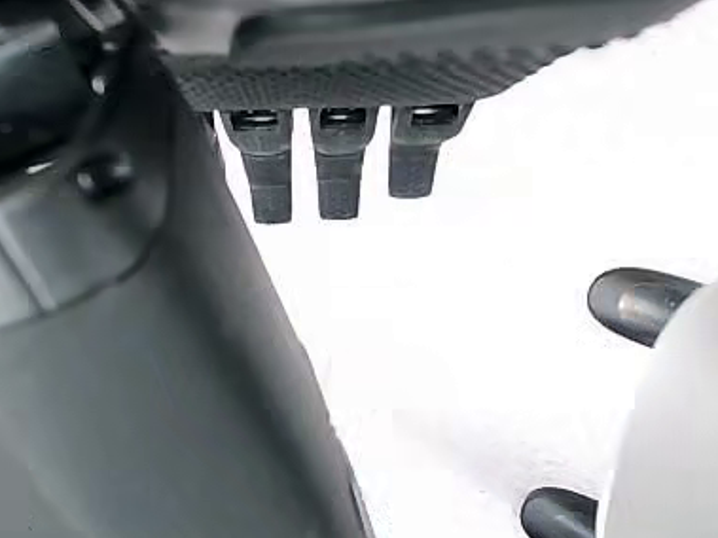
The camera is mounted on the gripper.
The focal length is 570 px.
Report the depth value at the spot at pixel (667, 201). Reply in plain English.
Its depth is about 58 centimeters.
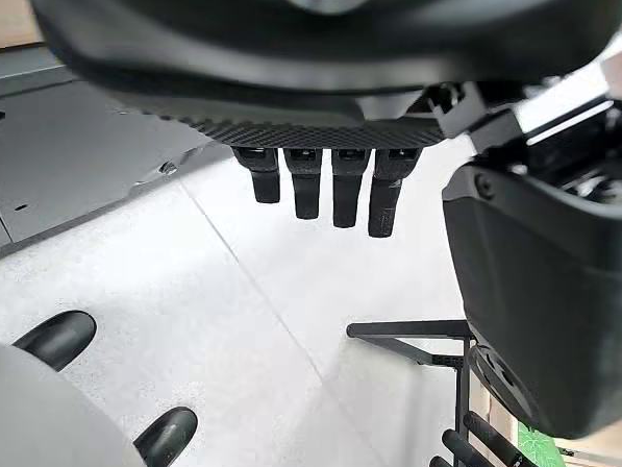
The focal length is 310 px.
Report the depth value at the spot at pixel (217, 462). Reply in plain English.
Its depth is about 54 centimeters.
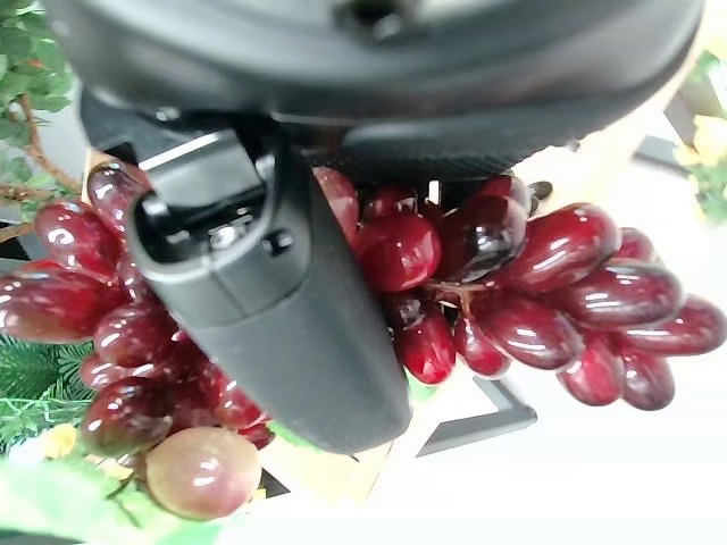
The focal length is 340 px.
Report the depth value at the spot at pixel (636, 232). Reply in plain English.
Its depth is about 11 centimeters.
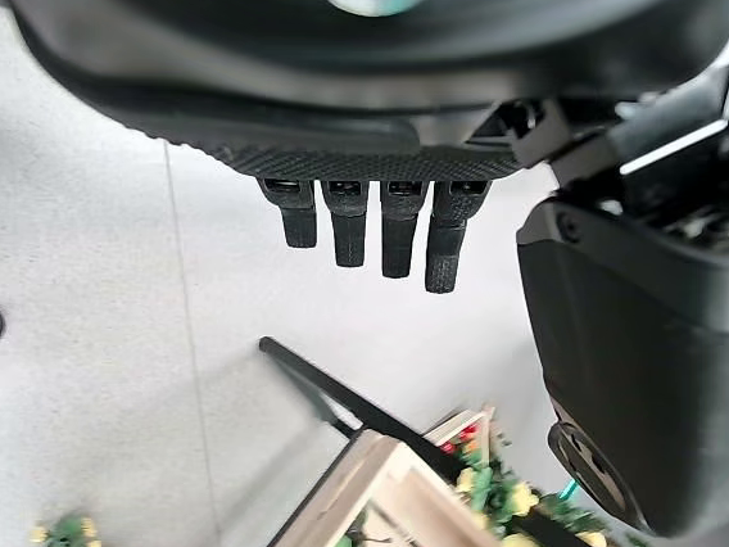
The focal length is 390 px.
Report the depth value at the spot at pixel (372, 518). Reply in plain English.
Its depth is about 48 centimeters.
